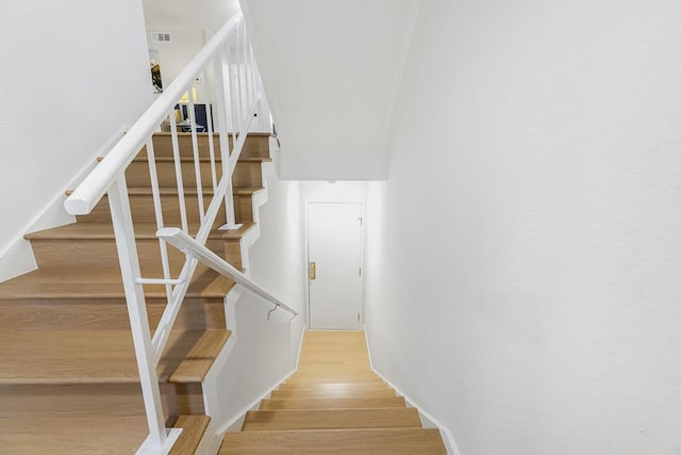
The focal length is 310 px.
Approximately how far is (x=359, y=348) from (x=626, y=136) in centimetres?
436

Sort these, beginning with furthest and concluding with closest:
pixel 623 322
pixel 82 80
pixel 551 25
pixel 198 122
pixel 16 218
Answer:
1. pixel 198 122
2. pixel 82 80
3. pixel 16 218
4. pixel 551 25
5. pixel 623 322

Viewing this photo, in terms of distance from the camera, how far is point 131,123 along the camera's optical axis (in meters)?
2.44

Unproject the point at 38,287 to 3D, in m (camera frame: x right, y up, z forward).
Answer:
(-1.37, -0.27, 1.42)

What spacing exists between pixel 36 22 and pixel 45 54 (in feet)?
0.50

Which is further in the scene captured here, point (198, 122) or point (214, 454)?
point (198, 122)

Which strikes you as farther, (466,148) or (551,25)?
(466,148)

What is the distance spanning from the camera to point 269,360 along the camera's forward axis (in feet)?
8.15

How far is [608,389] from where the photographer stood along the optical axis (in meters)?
0.55

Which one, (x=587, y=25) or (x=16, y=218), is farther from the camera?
(x=16, y=218)

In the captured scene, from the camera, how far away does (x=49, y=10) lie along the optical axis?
68.6 inches

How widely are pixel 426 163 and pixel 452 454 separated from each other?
127 cm

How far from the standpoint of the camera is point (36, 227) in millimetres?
1688

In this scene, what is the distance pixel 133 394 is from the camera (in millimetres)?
1140

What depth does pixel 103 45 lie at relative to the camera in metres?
2.13

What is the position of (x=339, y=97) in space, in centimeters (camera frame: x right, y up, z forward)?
(0, 92, 223)

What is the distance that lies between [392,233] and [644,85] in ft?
6.94

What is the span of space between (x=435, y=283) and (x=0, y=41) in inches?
93.3

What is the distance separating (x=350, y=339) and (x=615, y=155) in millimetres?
4537

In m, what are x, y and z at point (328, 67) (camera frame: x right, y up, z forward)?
(-0.08, 1.02, 2.00)

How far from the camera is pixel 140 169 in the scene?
2045 millimetres

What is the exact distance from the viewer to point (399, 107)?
2160 mm

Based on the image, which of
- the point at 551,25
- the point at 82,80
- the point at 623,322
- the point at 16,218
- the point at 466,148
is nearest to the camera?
the point at 623,322
